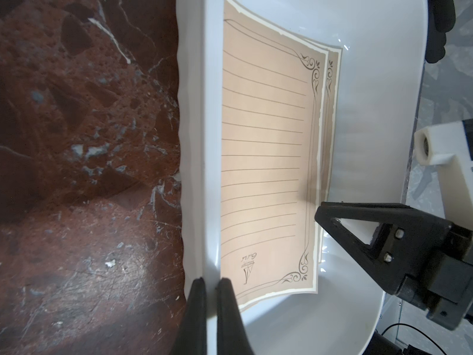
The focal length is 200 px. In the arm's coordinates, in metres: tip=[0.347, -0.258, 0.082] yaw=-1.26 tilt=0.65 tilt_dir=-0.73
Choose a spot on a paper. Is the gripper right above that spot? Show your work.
Paper: at (278, 102)
Spot straight below the gripper: (163, 235)
Gap right in the image ≈ 0.113 m
Gap up in the image ≈ 0.100 m
Image right, in the arm's axes = (cos(yaw), sin(yaw)) = (cos(-1.26), sin(-1.26)) = (0.306, -0.952)
Image up, in the arm's axes = (-sin(yaw), cos(yaw)) = (0.952, 0.306)
Move = gap right * image right + gap up * image up = 0.113 * (0.306, -0.952) + 0.100 * (0.952, 0.306) = (0.130, -0.077) m
Target = tip + move = (0.347, -0.258) + (0.130, -0.077) = (0.477, -0.335) m
Distance to move = sqrt(0.130^2 + (-0.077)^2) = 0.151 m
Lined up (within 0.02 m)? 0.151 >= 0.02, so no
